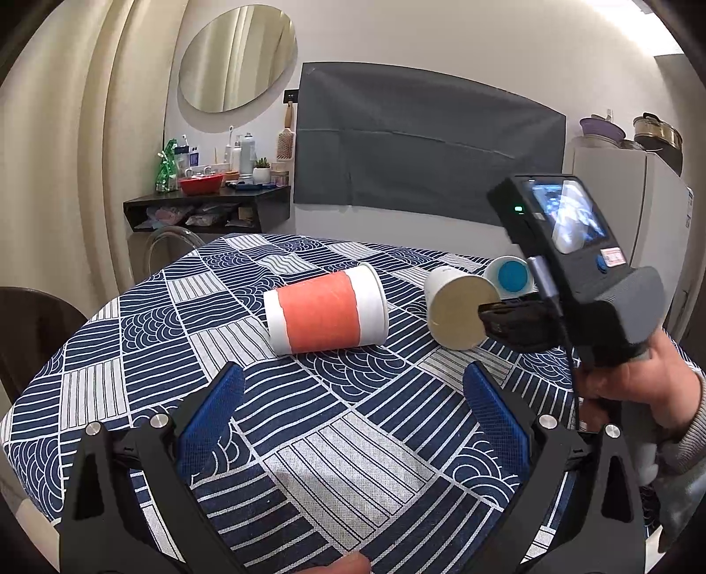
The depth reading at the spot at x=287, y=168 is 39.0 in.
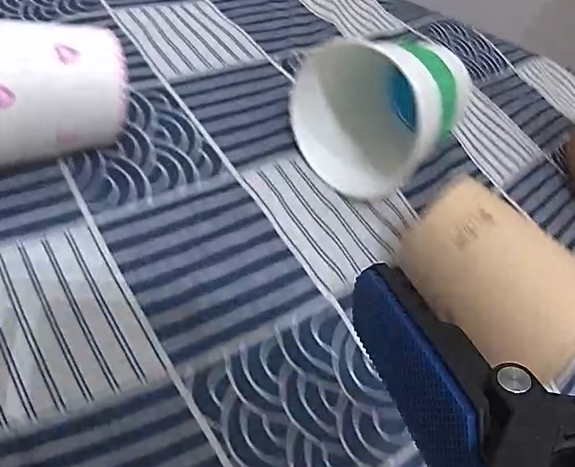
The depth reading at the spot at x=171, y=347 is 7.4 in.
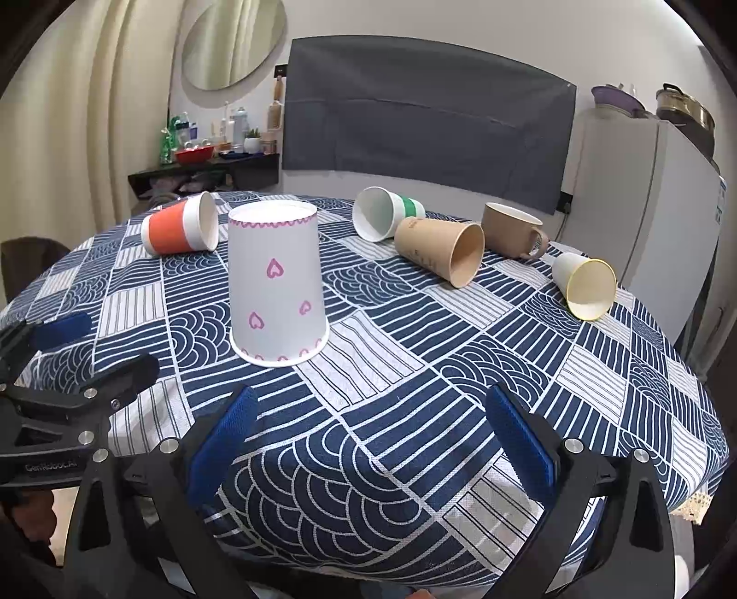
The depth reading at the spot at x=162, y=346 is 6.6 in.
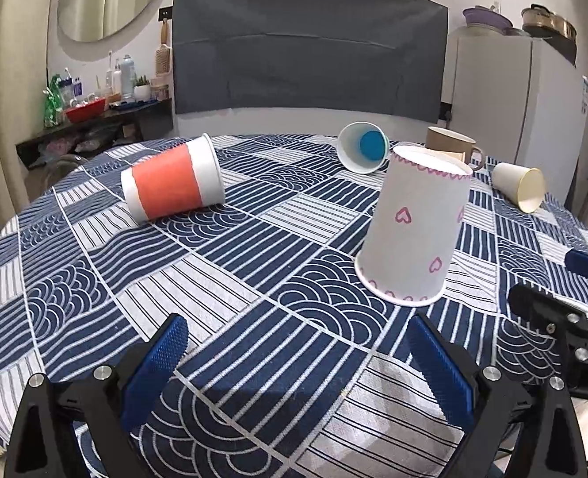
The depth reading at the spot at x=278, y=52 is 34.1 in.
